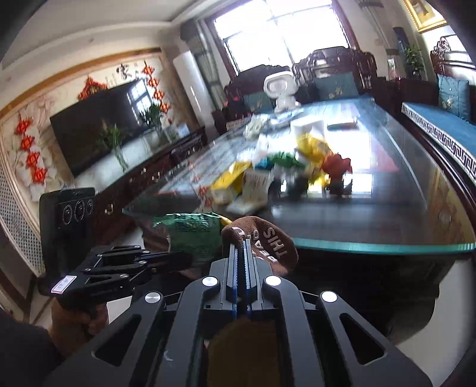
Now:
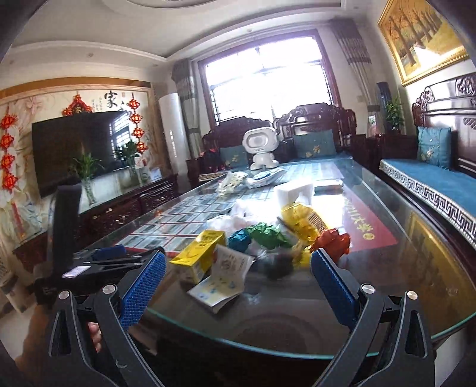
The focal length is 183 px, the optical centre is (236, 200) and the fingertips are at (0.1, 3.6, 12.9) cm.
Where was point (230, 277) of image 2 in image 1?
[257, 193]
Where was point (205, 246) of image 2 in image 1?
[236, 173]
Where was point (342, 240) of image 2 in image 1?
[343, 161]
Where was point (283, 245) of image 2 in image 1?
[297, 167]
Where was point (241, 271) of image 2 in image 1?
[264, 185]
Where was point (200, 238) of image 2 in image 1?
[232, 168]
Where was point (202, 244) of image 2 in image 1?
[234, 172]
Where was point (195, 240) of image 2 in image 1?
[228, 171]
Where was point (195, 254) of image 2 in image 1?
[229, 179]
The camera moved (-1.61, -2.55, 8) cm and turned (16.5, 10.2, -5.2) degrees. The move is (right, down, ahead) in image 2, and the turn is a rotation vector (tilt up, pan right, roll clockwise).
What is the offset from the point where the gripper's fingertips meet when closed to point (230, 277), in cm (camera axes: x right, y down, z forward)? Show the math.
In image 1: (257, 193)
Lens distortion: too large to triangulate
Estimated depth ≈ 24.3 cm
Right of the camera ≈ -0.9 cm
Down from the camera ≈ 11.0 cm
From the fingertips = (right, down, depth) − fingertips = (-0.9, 11.0, 24.3) − (0.1, 3.6, 12.9) = (-1.0, 7.4, 11.4) cm
Would the fingertips close on that exact spot? no
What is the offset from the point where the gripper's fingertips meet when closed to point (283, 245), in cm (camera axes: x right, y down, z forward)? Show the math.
In image 1: (297, 167)
Lens distortion: too large to triangulate
Estimated depth ≈ 27.3 cm
Right of the camera ≈ 7.2 cm
Down from the camera ≈ 7.1 cm
From the fingertips = (right, down, depth) − fingertips = (7.2, 7.1, 27.3) − (0.1, 3.6, 12.9) = (7.1, 3.5, 14.4) cm
Would the fingertips close on that exact spot? no
